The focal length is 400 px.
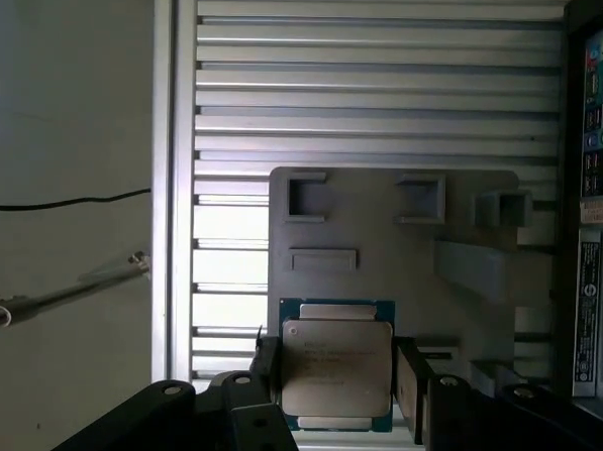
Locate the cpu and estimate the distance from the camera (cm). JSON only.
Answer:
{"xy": [335, 371], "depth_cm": 15.4}

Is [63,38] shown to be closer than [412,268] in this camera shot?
No

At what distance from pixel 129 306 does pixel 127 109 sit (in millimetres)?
594

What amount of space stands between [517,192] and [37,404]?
145.6 cm

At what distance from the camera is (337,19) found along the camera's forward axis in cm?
35.3

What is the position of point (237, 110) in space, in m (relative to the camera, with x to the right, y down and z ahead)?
(-0.056, -0.102, 0.356)

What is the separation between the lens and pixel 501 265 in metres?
0.211

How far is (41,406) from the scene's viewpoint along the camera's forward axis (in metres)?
1.217

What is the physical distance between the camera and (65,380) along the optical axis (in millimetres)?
1211

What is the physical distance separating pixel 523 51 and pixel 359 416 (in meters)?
0.347

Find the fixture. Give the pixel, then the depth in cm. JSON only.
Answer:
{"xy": [385, 246], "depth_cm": 34.7}

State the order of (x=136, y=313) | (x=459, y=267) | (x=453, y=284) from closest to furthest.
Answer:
(x=459, y=267) → (x=453, y=284) → (x=136, y=313)

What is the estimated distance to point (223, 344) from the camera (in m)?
0.358

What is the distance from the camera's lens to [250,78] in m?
0.354

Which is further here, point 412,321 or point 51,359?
point 51,359

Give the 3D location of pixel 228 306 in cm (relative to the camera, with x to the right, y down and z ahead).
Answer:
(-6.5, 7.3, 35.8)

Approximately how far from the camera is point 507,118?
1.151 feet

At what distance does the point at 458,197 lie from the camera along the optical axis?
1.137ft

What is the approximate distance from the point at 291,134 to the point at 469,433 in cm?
29.8
